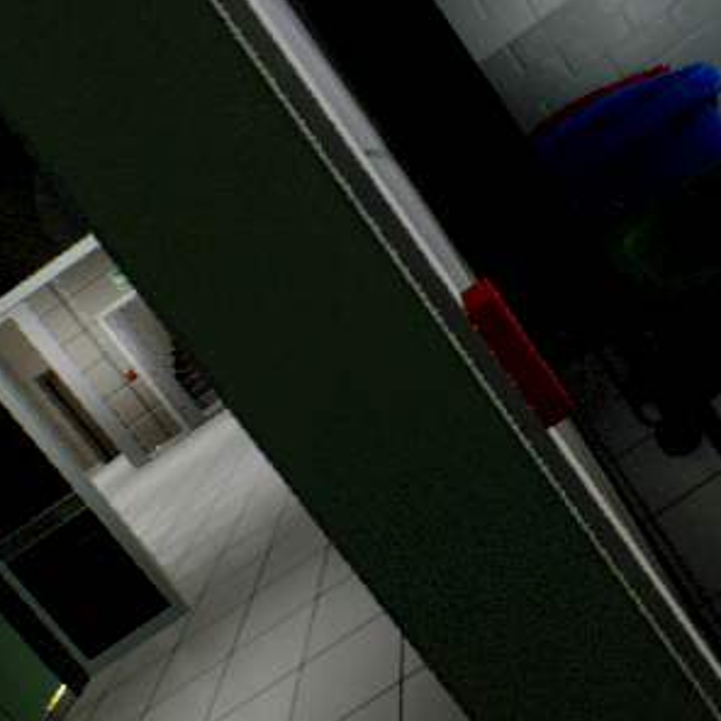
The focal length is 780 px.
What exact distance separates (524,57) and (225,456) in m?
5.80

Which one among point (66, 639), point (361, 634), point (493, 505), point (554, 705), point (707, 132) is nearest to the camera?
point (493, 505)

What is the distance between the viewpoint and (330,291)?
697 mm

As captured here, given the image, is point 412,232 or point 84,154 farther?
point 412,232

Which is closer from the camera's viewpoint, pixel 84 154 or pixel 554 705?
pixel 84 154

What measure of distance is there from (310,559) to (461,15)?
293 cm

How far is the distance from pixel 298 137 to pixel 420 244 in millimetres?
165

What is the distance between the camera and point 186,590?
527cm

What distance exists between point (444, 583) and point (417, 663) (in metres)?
2.16

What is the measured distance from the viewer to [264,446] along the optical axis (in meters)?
0.74

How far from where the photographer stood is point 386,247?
0.69m

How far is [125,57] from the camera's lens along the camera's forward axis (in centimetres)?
66

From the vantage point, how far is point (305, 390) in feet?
2.37

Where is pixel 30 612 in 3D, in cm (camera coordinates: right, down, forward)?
(-186, 142, 490)

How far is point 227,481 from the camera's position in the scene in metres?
7.38

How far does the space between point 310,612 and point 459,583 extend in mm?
3100

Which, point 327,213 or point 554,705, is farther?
point 554,705

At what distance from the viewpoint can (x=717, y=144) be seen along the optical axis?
2.39 metres

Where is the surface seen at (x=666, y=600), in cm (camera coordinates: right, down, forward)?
(32, 25, 81)

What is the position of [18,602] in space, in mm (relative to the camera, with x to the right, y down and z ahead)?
(-1916, 1356, 4864)

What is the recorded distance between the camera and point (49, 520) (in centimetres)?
480

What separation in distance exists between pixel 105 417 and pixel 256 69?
1195cm

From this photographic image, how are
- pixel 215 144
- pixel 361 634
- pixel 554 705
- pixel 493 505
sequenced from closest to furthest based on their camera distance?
pixel 215 144, pixel 493 505, pixel 554 705, pixel 361 634
